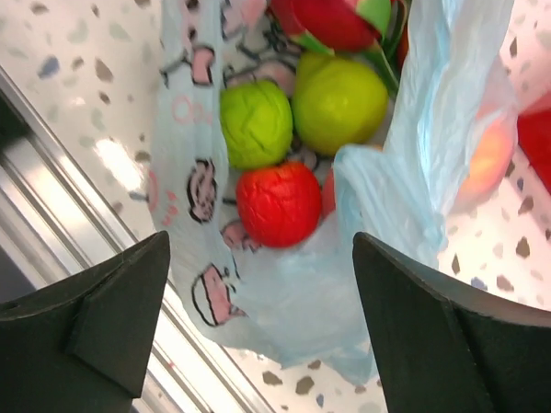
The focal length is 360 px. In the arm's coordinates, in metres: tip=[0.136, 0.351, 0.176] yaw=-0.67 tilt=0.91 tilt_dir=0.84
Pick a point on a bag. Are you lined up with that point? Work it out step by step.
Bag: at (286, 304)
Where the gripper would land if it went straight down: (248, 226)
Gap right in the picture: about 0.025 m
Gap up in the picture: about -0.051 m
Picture right, in the arm's axes = (cos(yaw), sin(yaw)) = (cos(-0.67), sin(-0.67)) = (0.784, -0.621)
Picture up, in the arm's axes = (-sin(yaw), cos(yaw)) = (0.621, 0.784)
Move = gap right * picture right + gap up * picture up = 0.025 * (0.784, -0.621) + (-0.051) * (0.621, 0.784) = (-0.012, -0.056) m
Target = tip + move = (0.136, 0.351) + (-0.012, -0.056) = (0.124, 0.295) m
Distance to move = sqrt((-0.012)^2 + (-0.056)^2) = 0.057 m
Lined up (within 0.02 m)? 0.057 >= 0.02, so no
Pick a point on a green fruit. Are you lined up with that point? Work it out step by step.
Green fruit: at (255, 109)
Where the gripper would land if it went straight down: (248, 226)
Gap right in the picture: about 0.004 m
Gap up in the picture: about 0.082 m
Picture right, in the arm's axes = (cos(yaw), sin(yaw)) = (cos(-0.67), sin(-0.67)) = (0.784, -0.621)
Picture up, in the arm's axes = (-sin(yaw), cos(yaw)) = (0.621, 0.784)
Move = gap right * picture right + gap up * picture up = 0.004 * (0.784, -0.621) + 0.082 * (0.621, 0.784) = (0.054, 0.062) m
Target = tip + move = (0.136, 0.351) + (0.054, 0.062) = (0.190, 0.413) m
Distance to move = sqrt(0.054^2 + 0.062^2) = 0.082 m
Lined up (within 0.02 m)? 0.082 >= 0.02, so no
